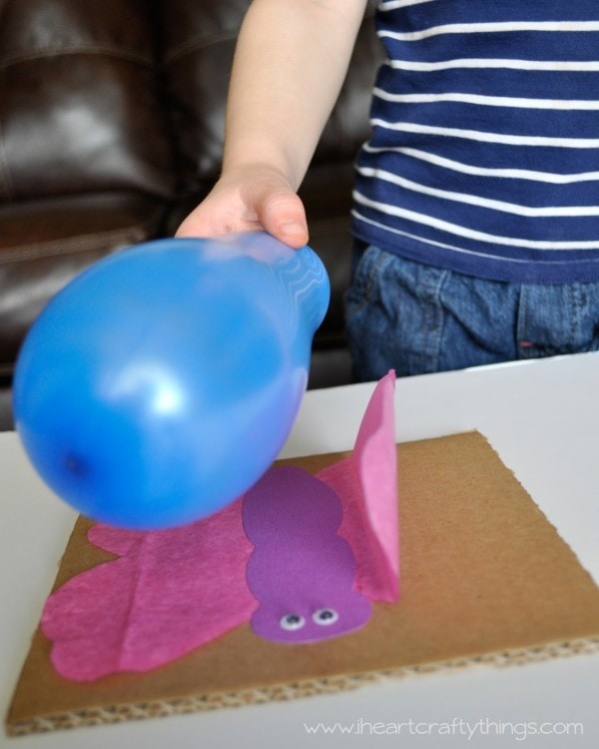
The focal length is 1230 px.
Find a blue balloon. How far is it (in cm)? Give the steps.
Pixel: (169, 376)
Edges: (46, 481), (312, 254)
Size in the image = √((312 − 46)² + (481 − 254)²) = 350 px
True size ≈ 16.1 cm
Distance = focal length × true size / size in the image = 1230 × 16.1 / 350 = 56.6 cm
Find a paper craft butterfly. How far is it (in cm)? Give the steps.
Pixel: (243, 566)
Edges: (51, 656), (395, 497)
Size in the image = √((395 − 51)² + (656 − 497)²) = 379 px
True size ≈ 20.0 cm
Distance = focal length × true size / size in the image = 1230 × 20.0 / 379 = 64.9 cm
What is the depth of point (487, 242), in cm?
95.4
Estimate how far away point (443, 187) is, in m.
0.966
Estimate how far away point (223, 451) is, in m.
0.573
